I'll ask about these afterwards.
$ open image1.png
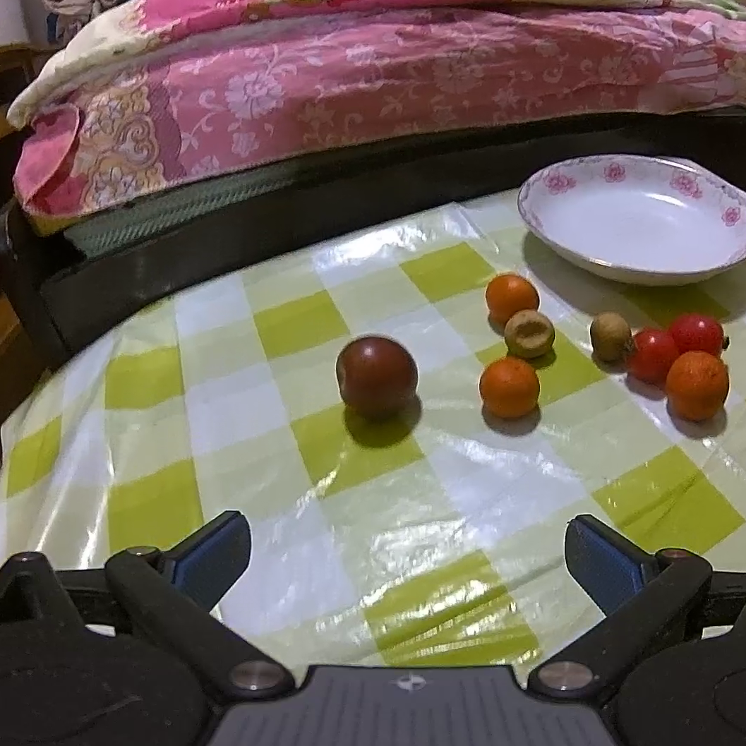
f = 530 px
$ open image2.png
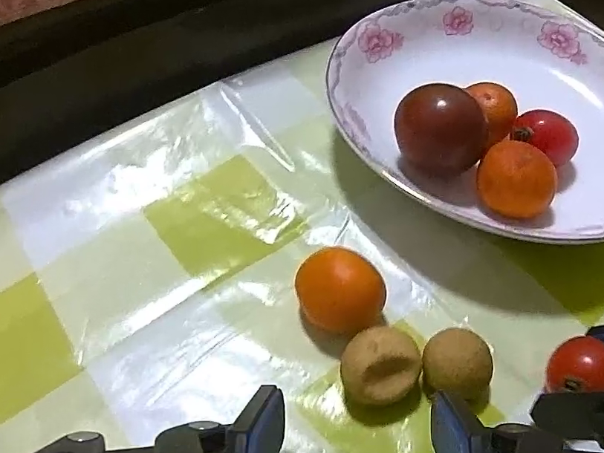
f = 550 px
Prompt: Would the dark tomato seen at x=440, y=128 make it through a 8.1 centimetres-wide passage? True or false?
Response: true

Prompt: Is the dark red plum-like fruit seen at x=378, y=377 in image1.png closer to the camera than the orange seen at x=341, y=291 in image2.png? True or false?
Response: false

